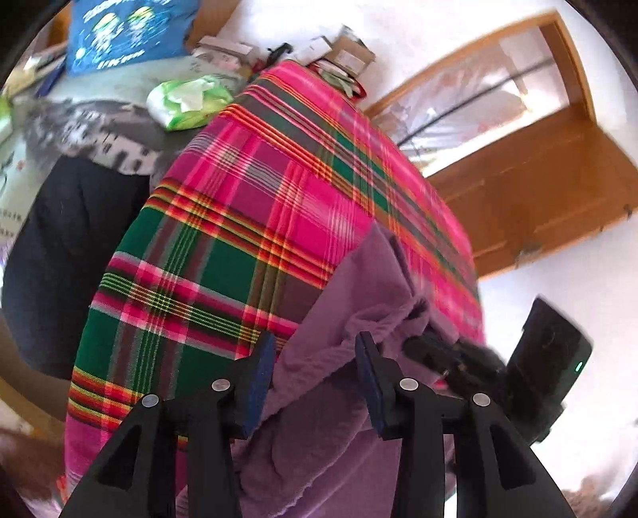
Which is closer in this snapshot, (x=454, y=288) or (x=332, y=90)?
(x=332, y=90)

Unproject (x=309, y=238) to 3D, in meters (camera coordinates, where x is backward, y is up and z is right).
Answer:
(-0.219, 0.032, -0.008)

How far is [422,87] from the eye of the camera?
3.634ft

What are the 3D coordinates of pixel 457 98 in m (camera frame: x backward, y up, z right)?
(-1.105, 1.150, 0.909)

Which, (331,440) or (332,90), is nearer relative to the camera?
(331,440)

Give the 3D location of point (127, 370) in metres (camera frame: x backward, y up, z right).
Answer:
(-0.097, -0.053, -0.105)

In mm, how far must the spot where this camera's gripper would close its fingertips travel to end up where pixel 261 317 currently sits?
53

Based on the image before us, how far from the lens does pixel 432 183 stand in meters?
1.648

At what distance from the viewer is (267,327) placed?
0.166 m

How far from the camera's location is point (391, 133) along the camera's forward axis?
4.796 feet

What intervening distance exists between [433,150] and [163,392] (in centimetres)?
197.7

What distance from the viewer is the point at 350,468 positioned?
14.9 centimetres

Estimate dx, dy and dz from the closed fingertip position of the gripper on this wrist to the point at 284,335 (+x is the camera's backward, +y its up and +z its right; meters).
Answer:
(-0.043, -0.010, -0.024)

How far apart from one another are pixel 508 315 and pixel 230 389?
148.3cm

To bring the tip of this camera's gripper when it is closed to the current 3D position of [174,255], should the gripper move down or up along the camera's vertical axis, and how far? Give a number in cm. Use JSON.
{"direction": "up", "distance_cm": 4.6}

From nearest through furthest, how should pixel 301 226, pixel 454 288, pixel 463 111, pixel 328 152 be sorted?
pixel 301 226
pixel 328 152
pixel 454 288
pixel 463 111

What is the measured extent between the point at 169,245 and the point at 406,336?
175 mm

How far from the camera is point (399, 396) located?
2.86 inches

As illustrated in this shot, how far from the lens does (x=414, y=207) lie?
1.412 feet

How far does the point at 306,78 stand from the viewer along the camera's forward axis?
1.106ft

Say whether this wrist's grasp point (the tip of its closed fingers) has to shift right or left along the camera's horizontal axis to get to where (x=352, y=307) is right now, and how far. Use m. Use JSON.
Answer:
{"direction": "right", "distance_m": 0.028}

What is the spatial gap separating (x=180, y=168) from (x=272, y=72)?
0.267 m

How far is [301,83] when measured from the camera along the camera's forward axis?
317 millimetres

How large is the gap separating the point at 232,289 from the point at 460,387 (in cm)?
17.2

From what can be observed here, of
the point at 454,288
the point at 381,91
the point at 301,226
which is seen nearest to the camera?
the point at 301,226

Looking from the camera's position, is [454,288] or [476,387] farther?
[454,288]

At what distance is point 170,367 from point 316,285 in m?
0.131
